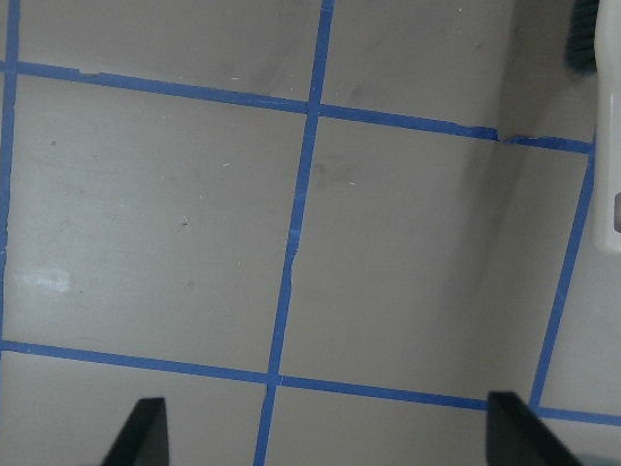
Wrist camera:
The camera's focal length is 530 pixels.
Aligning the TCP with the handle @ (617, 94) requires a shift to the right.
In the pointing direction, the distance still to close between the jaws and the handle is 0.220 m.
To be aimed dead at the handle, I should move in my camera view up.
